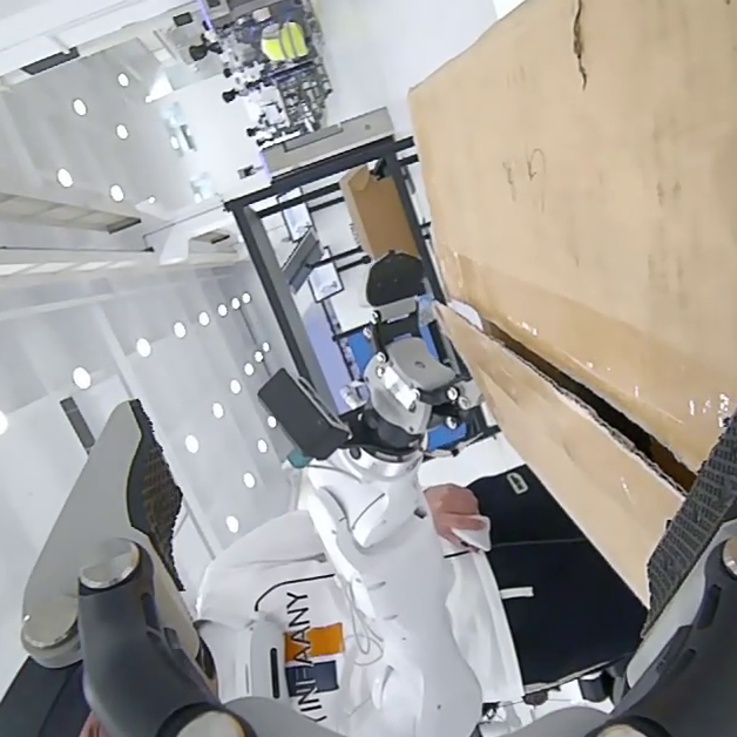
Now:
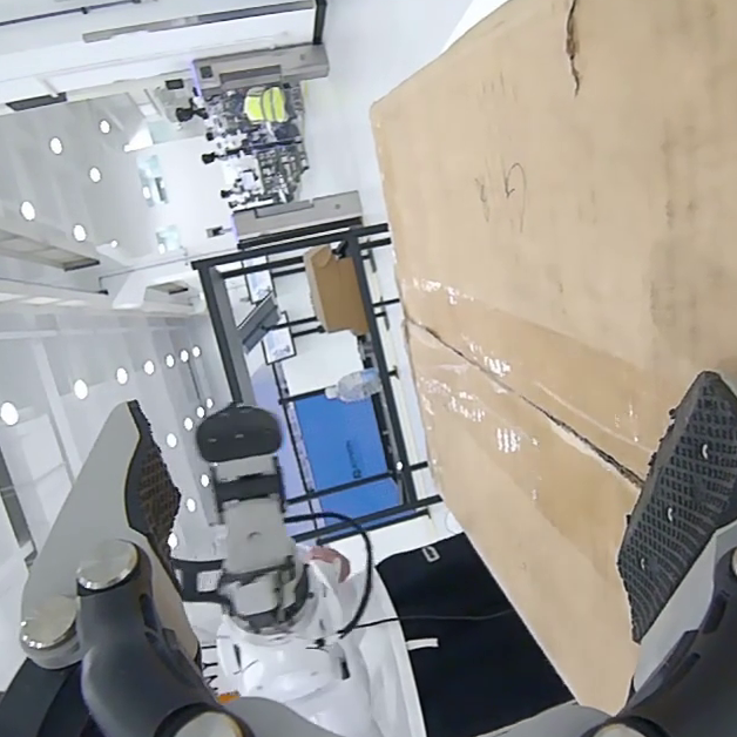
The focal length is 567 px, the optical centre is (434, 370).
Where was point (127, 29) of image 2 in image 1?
out of view
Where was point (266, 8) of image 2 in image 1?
out of view
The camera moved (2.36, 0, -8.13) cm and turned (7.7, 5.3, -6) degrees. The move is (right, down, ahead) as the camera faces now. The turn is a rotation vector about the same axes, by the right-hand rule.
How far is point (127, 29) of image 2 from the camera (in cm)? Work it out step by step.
Match in image 1: out of view, so can't triangulate
Estimated depth ≈ 366.9 cm
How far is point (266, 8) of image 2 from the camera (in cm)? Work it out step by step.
Match in image 1: out of view, so can't triangulate
Estimated depth ≈ 392.4 cm
